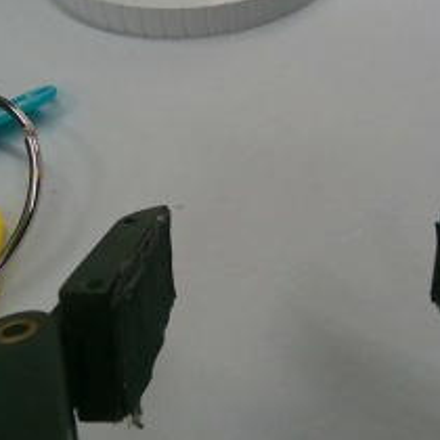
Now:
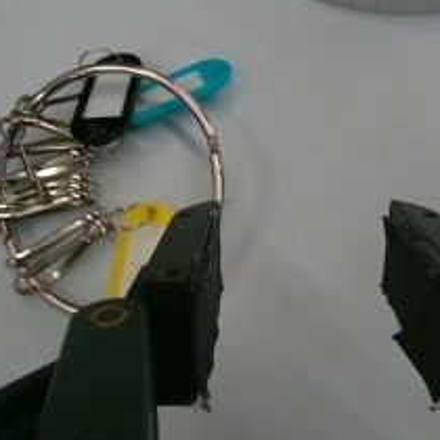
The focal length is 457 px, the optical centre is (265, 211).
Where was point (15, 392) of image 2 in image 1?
on the gripper
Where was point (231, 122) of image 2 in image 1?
[61, 133]
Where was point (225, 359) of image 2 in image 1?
hidden
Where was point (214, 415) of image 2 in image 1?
hidden
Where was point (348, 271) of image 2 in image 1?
[184, 231]
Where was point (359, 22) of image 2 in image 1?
[173, 45]
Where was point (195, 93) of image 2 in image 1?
[22, 108]
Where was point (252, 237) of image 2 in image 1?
[84, 222]
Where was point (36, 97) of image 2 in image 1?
out of view
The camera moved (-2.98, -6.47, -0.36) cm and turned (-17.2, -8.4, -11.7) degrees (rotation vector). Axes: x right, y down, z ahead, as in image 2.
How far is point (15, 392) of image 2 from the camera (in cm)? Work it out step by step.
Match in image 1: it moves with the camera, so can't triangulate
Estimated depth ≈ 6.2 cm
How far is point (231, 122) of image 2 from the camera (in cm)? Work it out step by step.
Match in image 1: (61, 133)
Lens distortion: small
Corrected for the turn = (61, 133) rotated by (17.2, 8.4, 11.7) degrees = (154, -49)
Shift in y = -49 − 122 = -171 px
Pixels from centre = -49 − 211 = -260 px
Depth = (focal length × move down − pixels from centre × move ahead) ÷ shift = (457 × (-6.47) − (-260) × (-0.36)) ÷ (-171) = (-2956.79 − 93.6) ÷ (-171) = -3050.39 ÷ (-171) = 17.8 cm
